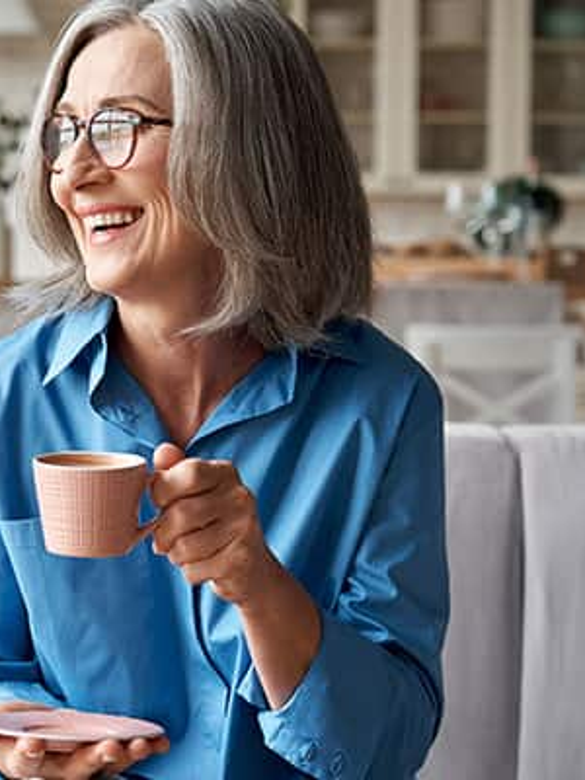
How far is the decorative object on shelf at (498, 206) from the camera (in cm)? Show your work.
Endpoints: (445, 208), (566, 208)
Physical span ≈ 35.4 cm
Apparent span = 566 - 445 = 121 px
Focal length ≈ 1730 px
Depth = focal length · physical span / apparent span = 1730 · 35.4 / 121 = 506.1 cm
